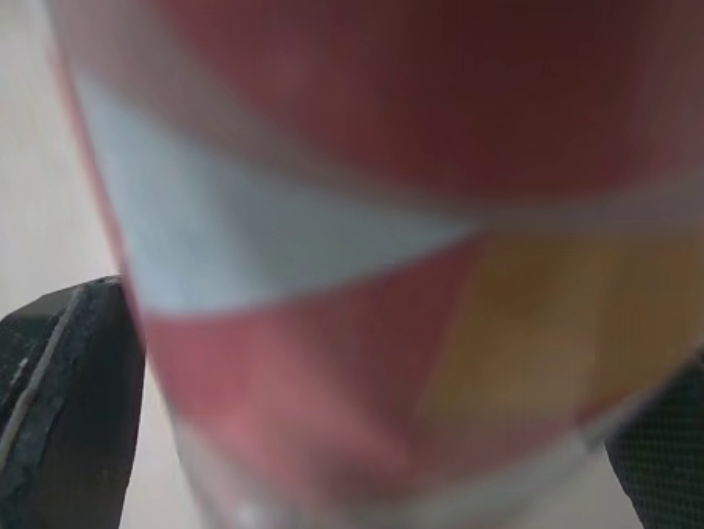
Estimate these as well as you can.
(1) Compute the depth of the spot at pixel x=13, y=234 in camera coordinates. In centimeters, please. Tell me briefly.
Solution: In this image, the depth of the spot at pixel x=13, y=234 is roughly 14 cm.
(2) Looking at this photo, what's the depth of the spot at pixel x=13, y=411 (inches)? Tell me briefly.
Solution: Along the camera's viewing axis, the spot at pixel x=13, y=411 is 2 in out.
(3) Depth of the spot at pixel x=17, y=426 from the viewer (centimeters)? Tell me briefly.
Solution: In this image, the depth of the spot at pixel x=17, y=426 is roughly 6 cm.
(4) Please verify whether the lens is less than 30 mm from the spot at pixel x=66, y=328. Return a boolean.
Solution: false
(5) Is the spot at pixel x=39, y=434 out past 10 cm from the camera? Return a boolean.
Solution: false
